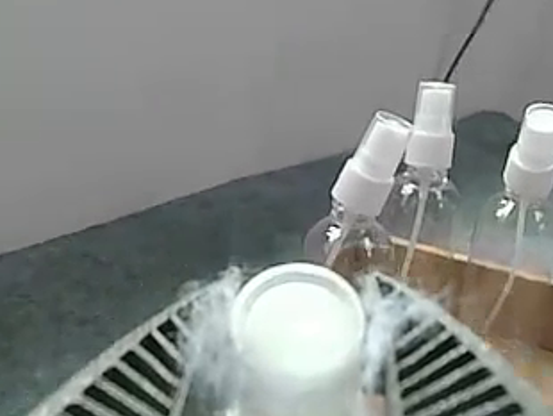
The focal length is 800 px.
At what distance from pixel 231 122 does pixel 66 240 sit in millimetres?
144

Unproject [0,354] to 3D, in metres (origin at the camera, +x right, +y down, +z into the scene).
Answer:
(-0.147, 0.078, 0.436)

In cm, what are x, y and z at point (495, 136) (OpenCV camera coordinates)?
(21.3, -7.0, 78.2)

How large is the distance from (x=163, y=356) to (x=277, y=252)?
1.442ft

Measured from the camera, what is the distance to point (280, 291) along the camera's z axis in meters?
0.126

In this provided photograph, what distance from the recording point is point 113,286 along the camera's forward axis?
50.2 centimetres

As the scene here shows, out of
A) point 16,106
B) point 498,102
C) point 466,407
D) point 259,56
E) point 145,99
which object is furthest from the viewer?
point 498,102

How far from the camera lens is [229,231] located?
1.903 feet

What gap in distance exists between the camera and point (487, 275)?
0.396 meters

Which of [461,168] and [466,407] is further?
[461,168]

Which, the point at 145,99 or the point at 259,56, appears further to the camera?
the point at 259,56

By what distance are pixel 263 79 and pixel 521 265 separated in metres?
0.268

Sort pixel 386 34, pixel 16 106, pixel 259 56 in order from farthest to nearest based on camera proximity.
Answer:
pixel 386 34, pixel 259 56, pixel 16 106

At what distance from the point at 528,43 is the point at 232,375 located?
2.399ft

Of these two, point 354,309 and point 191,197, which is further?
point 191,197

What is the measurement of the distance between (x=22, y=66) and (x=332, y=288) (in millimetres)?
390

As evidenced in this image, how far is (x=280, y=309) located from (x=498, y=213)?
0.917 feet

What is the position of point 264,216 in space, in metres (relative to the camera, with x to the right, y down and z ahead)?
(-0.009, 0.007, 0.604)

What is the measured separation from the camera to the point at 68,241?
545 mm

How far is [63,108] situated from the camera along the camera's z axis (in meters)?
0.495

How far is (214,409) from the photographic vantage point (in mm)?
119

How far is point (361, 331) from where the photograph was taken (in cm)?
11.5

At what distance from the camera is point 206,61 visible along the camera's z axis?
0.551 m
